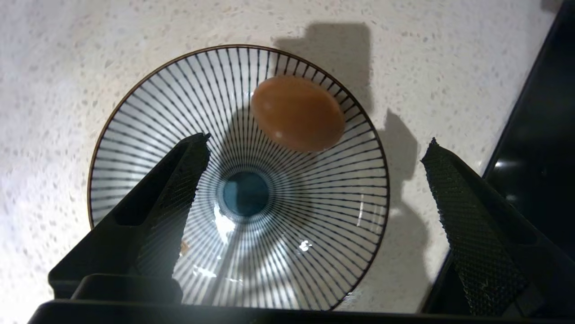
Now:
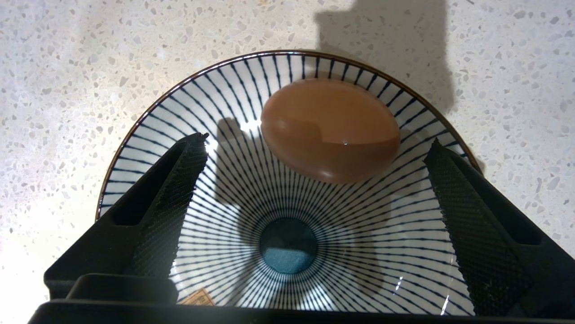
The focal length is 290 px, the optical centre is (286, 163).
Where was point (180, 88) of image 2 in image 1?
[164, 68]
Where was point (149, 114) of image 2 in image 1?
[138, 87]
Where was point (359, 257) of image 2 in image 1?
[298, 201]
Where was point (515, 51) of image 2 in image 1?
[403, 58]
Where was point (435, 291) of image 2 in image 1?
[352, 223]
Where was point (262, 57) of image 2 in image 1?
[228, 49]
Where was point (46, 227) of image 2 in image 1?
[28, 188]
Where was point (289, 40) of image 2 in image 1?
[247, 39]
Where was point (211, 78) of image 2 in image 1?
[190, 61]
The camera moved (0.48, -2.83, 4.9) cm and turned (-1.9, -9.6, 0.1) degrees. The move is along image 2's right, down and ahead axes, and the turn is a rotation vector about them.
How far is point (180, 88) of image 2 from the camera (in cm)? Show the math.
Same point in image 1: (164, 68)
Lens distortion: small
Without the rotation = (164, 68) rotated by (1.9, 9.6, -0.1) degrees = (217, 63)
Disparity in x = 217 - 180 = 37 px
Pixels from centre = 217 - 286 = -69 px
Depth = (focal length · move right - pixels from centre · move ahead) / disparity = (290 · 0.48 - (-69) · 4.9) / 37 = (139.2 - (-338.1)) / 37 = 477.3 / 37 = 12.9 cm
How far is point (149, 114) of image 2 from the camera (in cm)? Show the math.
Same point in image 1: (138, 87)
Lens distortion: small
Without the rotation = (138, 87) rotated by (1.9, 9.6, -0.1) degrees = (194, 82)
Disparity in x = 194 - 149 = 45 px
Pixels from centre = 194 - 286 = -92 px
Depth = (focal length · move right - pixels from centre · move ahead) / disparity = (290 · 0.48 - (-92) · 4.9) / 45 = (139.2 - (-450.8)) / 45 = 590 / 45 = 13.1 cm
